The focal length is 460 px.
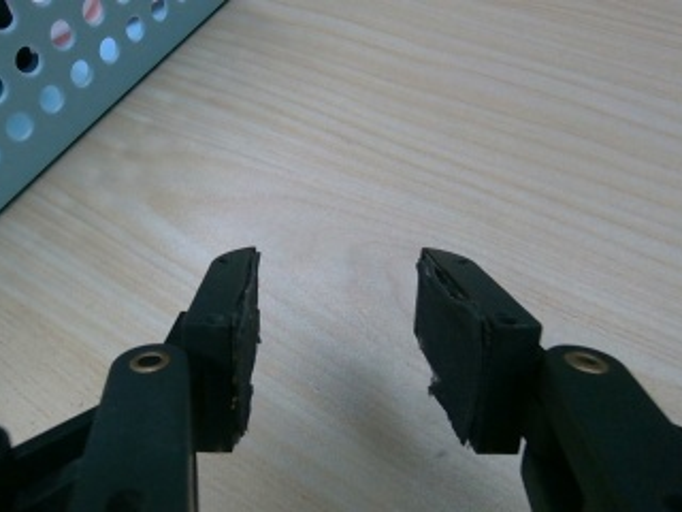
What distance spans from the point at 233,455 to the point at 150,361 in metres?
0.064

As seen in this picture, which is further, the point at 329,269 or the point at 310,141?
the point at 310,141

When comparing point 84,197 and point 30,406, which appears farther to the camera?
point 84,197

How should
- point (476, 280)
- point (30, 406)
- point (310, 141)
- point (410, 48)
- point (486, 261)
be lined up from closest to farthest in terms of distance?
point (476, 280), point (30, 406), point (486, 261), point (310, 141), point (410, 48)

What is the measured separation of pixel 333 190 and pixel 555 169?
0.262 feet

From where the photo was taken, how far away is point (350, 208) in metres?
0.161

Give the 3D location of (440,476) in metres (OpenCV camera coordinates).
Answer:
(0.025, 0.056, 0.120)

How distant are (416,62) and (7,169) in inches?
6.43

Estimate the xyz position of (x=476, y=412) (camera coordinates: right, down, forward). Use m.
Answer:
(0.022, 0.025, 0.077)

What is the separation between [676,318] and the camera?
0.477 ft

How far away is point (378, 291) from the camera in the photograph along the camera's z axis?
0.146 metres

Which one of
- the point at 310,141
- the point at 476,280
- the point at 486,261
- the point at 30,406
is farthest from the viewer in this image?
the point at 310,141

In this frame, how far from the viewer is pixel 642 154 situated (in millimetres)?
178

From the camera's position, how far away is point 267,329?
0.451 ft

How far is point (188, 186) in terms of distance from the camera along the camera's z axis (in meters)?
0.163

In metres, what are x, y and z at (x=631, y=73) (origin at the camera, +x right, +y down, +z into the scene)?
(0.119, -0.075, 0.201)

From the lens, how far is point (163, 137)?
174mm

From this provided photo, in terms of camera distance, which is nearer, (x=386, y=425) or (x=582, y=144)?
(x=386, y=425)

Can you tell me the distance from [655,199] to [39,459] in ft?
0.619

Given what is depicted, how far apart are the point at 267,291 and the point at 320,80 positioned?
0.099m

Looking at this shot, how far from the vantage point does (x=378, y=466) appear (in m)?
0.120

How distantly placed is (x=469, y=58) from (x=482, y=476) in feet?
0.536

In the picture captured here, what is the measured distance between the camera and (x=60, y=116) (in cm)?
15.7
